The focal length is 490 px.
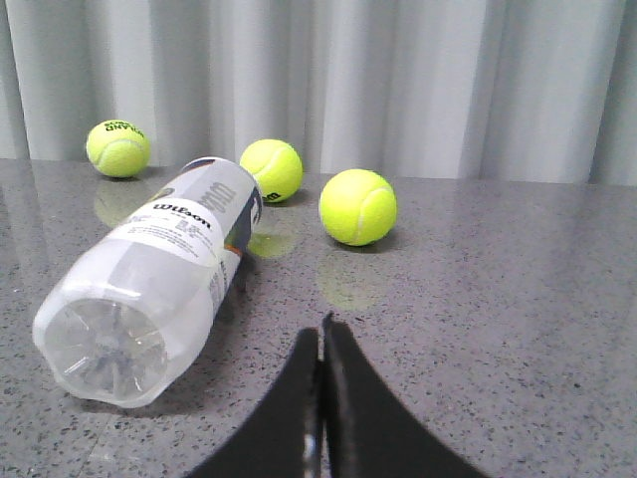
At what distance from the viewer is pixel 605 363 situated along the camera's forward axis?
291 mm

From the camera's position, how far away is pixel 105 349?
0.218m

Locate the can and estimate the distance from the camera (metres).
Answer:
[149, 289], 0.219 metres

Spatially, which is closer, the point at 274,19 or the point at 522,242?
the point at 522,242

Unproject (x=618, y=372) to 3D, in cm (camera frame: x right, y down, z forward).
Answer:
(17.4, 8.3, 28.3)

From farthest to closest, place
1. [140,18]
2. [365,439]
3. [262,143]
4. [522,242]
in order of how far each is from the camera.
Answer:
[140,18] → [262,143] → [522,242] → [365,439]

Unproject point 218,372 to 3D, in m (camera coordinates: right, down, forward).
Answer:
(-0.052, 0.078, 0.264)

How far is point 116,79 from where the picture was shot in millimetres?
621

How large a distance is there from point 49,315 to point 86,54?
1.682 ft

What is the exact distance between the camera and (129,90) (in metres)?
0.622

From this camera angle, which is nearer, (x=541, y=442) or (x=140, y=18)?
(x=541, y=442)

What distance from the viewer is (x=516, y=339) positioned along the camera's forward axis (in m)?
0.309

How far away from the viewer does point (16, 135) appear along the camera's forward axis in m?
0.634

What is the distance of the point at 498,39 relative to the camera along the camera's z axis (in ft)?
2.022

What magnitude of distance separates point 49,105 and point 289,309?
476 mm

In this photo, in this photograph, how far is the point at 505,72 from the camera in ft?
2.113

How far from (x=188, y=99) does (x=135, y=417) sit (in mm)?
494

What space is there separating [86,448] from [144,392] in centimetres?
3.1
